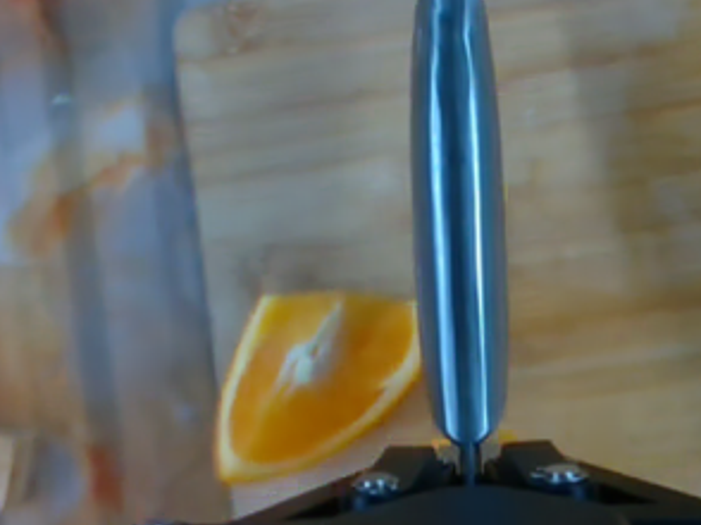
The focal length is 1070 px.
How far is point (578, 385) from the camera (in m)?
0.316
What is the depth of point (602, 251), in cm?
32.2
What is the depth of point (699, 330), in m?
0.317
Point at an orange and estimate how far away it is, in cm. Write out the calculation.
Pixel: (330, 361)
Endpoints: (222, 386), (408, 386)
Apparent size = 408 - 222 = 186 px
Actual size ≈ 5.1 cm
Distance from the camera = focal length · actual size / apparent size = 1070 · 5.1 / 186 = 29.3 cm
